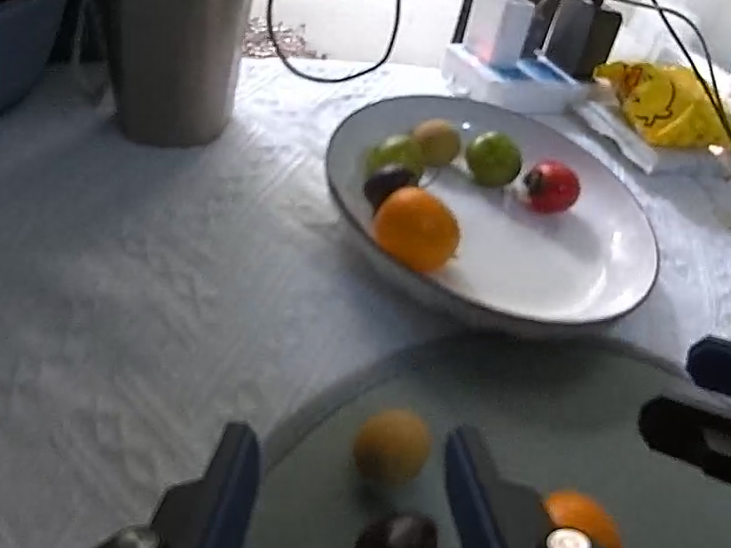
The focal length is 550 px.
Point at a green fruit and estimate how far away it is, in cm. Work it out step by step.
Location: (491, 155)
Edge pixels: (481, 134), (506, 184)
Span in pixels = sqrt((506 - 481)^2 + (184 - 134)^2) = 56 px
True span ≈ 3.0 cm
Distance from the camera = focal length * true span / span in pixels = 550 * 3.0 / 56 = 29.5 cm
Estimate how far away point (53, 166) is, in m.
0.25
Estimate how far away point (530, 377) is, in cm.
21.6
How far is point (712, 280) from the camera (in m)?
0.29
